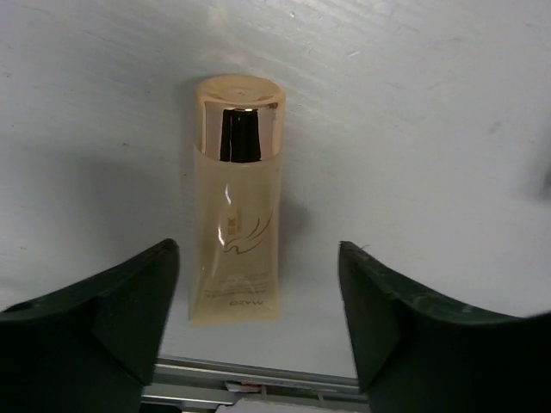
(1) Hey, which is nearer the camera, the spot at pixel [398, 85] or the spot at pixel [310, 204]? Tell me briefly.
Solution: The spot at pixel [398, 85], I think.
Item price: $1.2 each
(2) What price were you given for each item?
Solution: $1.2 each
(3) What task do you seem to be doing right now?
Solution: I seem to be lining up my open gripper to pick up a cosmetic tube.
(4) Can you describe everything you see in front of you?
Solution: A slim beige tube with a shiny gold cap lies on a pale, slightly marked surface. Two dark gripper fingers reach in from the lower left and lower right, on either side of the tube's lower end. A metallic edge runs along the bottom of the view, and part of something dark shows at the right edge.
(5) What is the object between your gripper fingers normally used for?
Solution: Holding a skincare or cosmetic product
